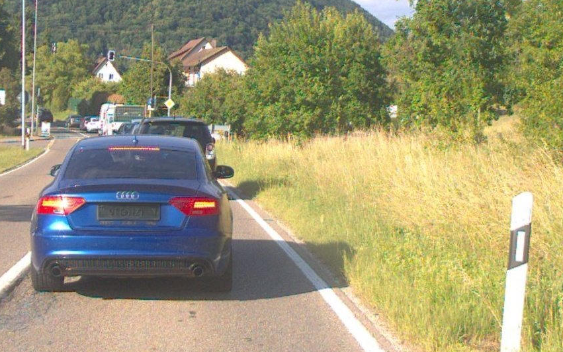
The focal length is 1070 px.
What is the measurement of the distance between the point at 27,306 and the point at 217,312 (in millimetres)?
1575

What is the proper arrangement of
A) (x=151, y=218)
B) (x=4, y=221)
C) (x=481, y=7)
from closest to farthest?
(x=151, y=218) < (x=4, y=221) < (x=481, y=7)

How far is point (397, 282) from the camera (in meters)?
9.58

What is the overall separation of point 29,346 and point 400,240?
587 cm

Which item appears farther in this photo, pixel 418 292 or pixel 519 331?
pixel 418 292

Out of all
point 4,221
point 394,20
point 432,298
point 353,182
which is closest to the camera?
point 432,298

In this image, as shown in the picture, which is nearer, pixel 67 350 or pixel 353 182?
pixel 67 350

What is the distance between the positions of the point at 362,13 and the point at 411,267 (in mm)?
53713

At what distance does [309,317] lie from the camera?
8.53 m

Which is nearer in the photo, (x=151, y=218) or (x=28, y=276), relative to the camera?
(x=151, y=218)

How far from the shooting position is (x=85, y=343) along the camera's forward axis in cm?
738

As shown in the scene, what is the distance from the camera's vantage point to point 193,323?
27.4 feet

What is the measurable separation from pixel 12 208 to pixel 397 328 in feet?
37.7

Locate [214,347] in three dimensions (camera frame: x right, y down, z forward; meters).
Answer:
(-0.47, 1.13, 7.50)

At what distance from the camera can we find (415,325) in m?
7.90

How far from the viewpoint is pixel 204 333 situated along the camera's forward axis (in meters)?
7.79

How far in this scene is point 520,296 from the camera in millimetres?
7103

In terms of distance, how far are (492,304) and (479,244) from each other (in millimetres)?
4362

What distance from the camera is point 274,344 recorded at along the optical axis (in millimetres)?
7557

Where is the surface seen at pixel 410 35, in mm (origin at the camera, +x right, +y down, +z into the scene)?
(5095, -5326, 42509)

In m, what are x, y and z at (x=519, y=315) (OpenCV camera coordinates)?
(1.55, 0.87, 7.11)

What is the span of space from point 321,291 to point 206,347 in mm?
2594

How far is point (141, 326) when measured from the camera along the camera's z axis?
26.3 ft
